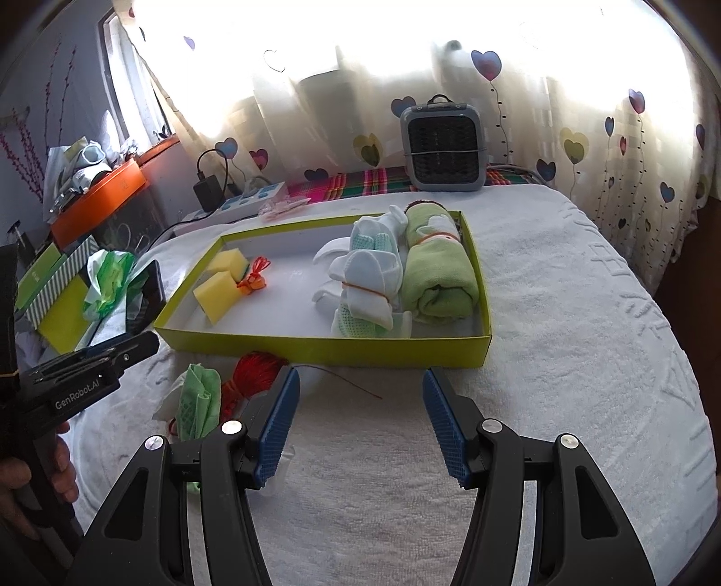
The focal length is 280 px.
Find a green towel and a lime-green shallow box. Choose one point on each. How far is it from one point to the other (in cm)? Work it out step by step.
Green towel: pixel (439, 287), depth ≈ 17.4 cm
Lime-green shallow box: pixel (279, 320), depth ≈ 22.5 cm
Gap across the image ≈ 12.1 cm
Depth gap = 22.5 - 17.4 = 5.1 cm
Total distance = √(gap across the image² + depth gap²) = √(12.1² + 5.1²) = 13.1 cm
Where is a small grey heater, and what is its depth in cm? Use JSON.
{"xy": [444, 141], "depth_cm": 31.5}
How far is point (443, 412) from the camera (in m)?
0.086
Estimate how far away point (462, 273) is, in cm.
16.8
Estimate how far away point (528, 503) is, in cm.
9.6
